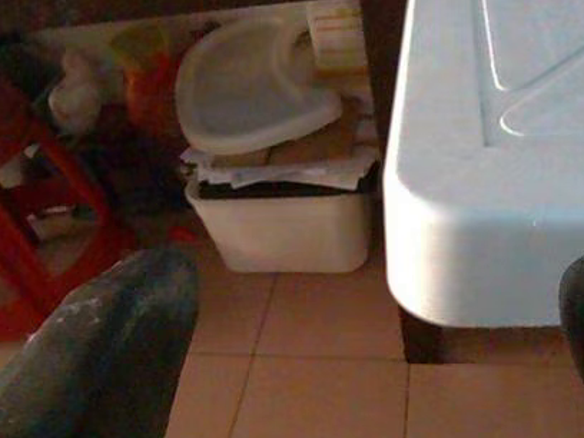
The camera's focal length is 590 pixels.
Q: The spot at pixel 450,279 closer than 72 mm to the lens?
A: No.
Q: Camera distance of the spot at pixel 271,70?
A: 1071 mm.
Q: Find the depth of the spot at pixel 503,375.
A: 865 mm.
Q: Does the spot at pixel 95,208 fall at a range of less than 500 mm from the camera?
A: No.
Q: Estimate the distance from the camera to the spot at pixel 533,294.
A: 145 mm.
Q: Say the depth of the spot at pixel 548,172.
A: 144 mm.
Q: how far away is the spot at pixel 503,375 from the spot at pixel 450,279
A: 802 mm.
